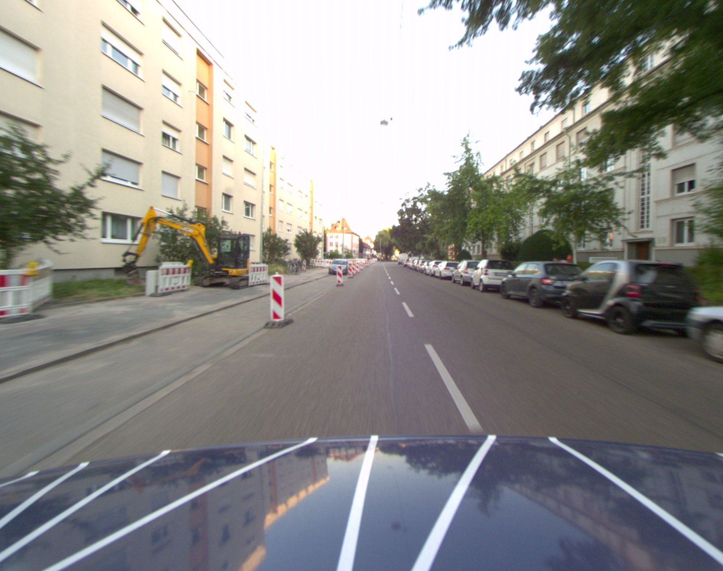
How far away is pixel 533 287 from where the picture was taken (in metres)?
10.8

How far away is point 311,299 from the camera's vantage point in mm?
14352

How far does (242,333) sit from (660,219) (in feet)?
84.9

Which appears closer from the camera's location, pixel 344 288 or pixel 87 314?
pixel 87 314

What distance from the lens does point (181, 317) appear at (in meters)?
9.53

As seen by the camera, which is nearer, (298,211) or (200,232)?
(200,232)

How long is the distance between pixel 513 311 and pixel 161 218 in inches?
655

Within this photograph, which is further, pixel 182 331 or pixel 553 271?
pixel 553 271

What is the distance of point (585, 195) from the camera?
1580cm

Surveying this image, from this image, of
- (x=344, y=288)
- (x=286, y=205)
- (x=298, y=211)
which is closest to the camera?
(x=344, y=288)

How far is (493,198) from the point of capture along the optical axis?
2799 centimetres

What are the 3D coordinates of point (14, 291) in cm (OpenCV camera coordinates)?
(-727, 10, 762)

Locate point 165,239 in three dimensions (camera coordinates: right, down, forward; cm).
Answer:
(-1083, -264, 1964)

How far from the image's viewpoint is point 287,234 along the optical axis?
4748 cm

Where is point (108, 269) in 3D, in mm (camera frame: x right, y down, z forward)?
(-11305, -755, 16006)

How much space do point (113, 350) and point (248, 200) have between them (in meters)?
25.1

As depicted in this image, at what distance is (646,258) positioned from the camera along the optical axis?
23.0m

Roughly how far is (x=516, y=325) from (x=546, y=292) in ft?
9.21

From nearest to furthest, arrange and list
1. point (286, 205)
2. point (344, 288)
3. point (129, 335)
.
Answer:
point (129, 335)
point (344, 288)
point (286, 205)

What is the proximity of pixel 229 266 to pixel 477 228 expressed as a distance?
65.6 feet

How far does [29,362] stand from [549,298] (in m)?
11.5

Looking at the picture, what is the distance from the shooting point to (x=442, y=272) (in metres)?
25.7

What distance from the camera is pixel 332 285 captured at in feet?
72.6
